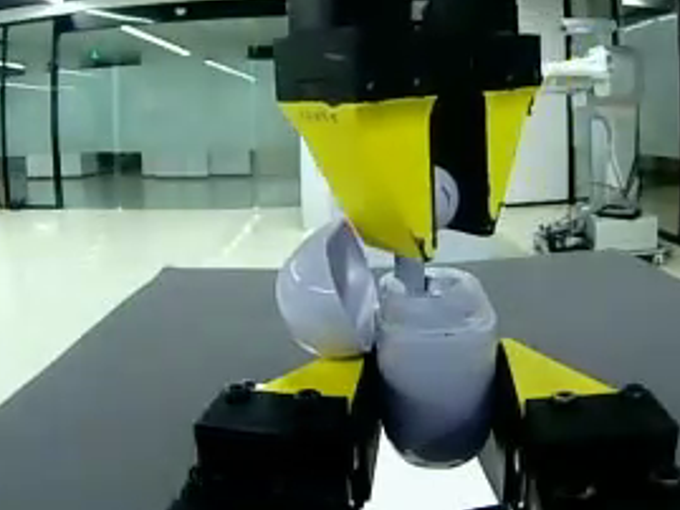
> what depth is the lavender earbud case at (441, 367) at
Depth: 0.1m.
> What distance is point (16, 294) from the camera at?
About 2.6m.
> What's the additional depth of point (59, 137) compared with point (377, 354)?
Point (59, 137) is farther by 4.8m.
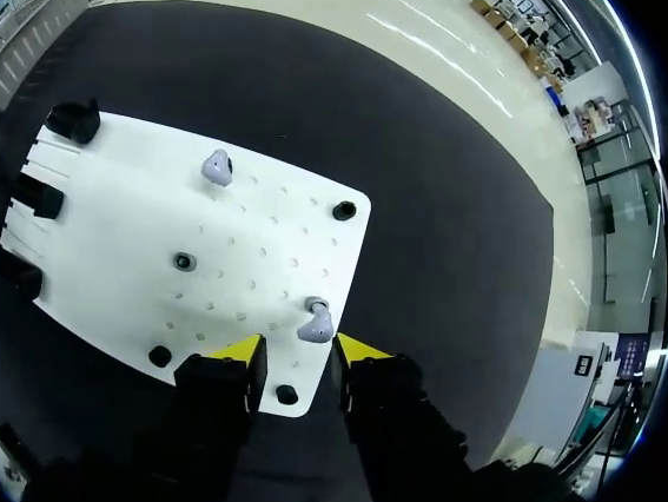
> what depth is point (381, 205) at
Depth: 0.2m.
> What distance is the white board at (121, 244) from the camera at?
About 0.1m.
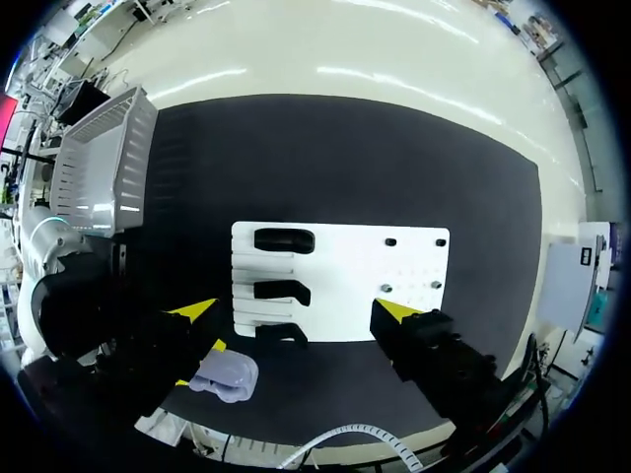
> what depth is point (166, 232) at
Depth: 0.3m.
